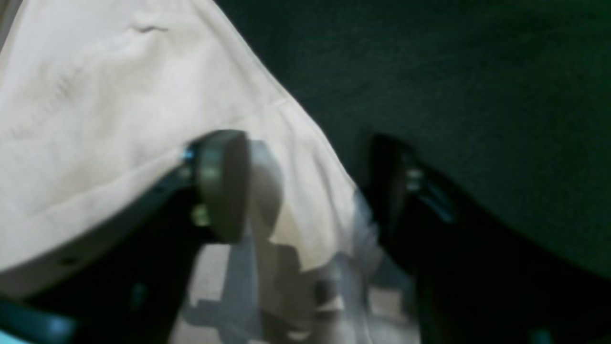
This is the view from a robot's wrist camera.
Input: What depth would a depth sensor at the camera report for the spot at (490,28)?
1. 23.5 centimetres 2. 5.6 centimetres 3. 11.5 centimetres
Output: 3
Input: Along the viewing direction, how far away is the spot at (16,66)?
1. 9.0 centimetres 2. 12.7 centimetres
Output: 2
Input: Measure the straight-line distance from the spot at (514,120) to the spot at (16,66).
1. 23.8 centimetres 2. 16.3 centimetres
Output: 1
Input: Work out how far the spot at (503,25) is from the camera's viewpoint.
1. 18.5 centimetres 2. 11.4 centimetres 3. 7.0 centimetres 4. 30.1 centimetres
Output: 2
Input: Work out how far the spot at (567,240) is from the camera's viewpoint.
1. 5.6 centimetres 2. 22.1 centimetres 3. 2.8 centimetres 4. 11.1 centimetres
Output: 4
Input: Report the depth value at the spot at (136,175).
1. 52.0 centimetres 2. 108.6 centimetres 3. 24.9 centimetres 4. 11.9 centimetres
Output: 4
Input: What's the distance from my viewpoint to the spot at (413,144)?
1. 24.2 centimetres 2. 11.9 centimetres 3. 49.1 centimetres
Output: 2
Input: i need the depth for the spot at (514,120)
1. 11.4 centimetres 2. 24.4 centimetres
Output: 1
